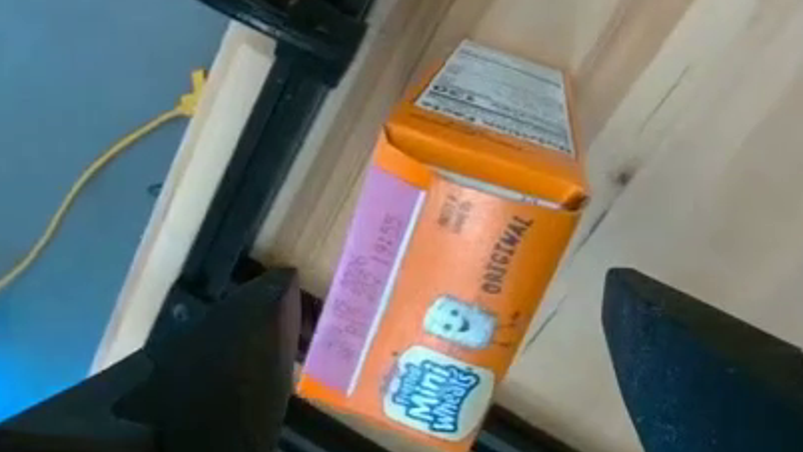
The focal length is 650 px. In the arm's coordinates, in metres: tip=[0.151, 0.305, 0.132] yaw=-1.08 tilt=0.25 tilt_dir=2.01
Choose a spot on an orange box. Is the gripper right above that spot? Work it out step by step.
Orange box: pixel (474, 189)
Going straight down, the gripper lands at: (476, 260)
Offset right in the picture ≈ -0.001 m
Offset up in the picture ≈ 0.014 m
Picture right, in the arm's axes = (cos(yaw), sin(yaw)) = (cos(-1.08), sin(-1.08)) = (0.471, -0.882)
Picture up, in the arm's axes = (-sin(yaw), cos(yaw)) = (0.882, 0.471)
Move = offset right × picture right + offset up × picture up = -0.001 × (0.471, -0.882) + 0.014 × (0.882, 0.471) = (0.012, 0.007) m
Goal = tip + move = (0.151, 0.305) + (0.012, 0.007) = (0.163, 0.312) m
Distance to move = √(0.012² + 0.007²) = 0.014 m
Lined up (within 0.02 m)? 0.014 < 0.02, so yes
